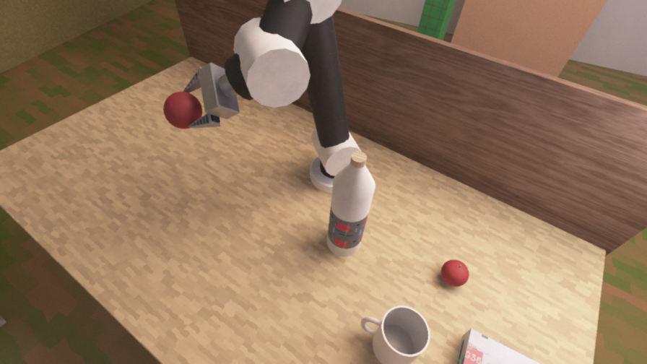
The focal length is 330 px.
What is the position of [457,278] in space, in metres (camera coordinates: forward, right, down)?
(0.755, 0.308, 0.222)

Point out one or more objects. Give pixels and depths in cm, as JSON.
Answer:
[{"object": "bottle", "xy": [349, 206], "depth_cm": 67.3}, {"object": "mug", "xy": [399, 334], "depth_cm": 71.0}]

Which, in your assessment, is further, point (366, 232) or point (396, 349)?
point (366, 232)

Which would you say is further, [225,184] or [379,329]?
[225,184]

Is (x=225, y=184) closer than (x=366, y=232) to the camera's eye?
No

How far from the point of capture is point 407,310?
65.1 cm

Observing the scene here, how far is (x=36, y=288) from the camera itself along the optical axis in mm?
1367

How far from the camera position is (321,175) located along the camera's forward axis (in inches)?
37.89

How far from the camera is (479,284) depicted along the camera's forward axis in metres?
0.800

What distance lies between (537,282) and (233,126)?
39.71 inches

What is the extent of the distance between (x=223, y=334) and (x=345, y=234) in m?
0.337

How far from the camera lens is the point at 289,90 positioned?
0.569m

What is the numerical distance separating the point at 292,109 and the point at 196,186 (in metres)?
0.466

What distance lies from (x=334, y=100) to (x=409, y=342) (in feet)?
1.813

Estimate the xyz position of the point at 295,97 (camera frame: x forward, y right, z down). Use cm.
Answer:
(58.4, -4.9, -15.0)

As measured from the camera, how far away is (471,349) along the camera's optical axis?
25.75 inches

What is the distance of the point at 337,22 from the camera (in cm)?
92.4

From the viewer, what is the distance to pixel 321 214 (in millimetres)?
913
